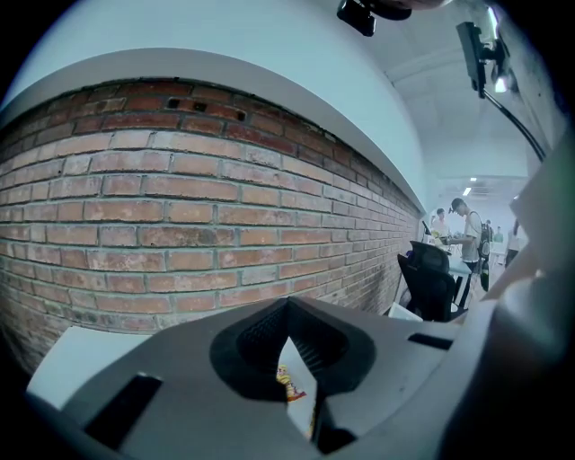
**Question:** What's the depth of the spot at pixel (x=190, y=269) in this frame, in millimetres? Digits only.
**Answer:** 289

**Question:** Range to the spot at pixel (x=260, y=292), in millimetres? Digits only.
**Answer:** 397

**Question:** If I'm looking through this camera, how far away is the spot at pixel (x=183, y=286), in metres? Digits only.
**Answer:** 0.281

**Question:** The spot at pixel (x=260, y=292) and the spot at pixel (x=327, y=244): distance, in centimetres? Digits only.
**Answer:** 31.3

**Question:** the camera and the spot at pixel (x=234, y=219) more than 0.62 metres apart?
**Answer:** No

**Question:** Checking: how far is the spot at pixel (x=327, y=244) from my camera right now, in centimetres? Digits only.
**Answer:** 53.8

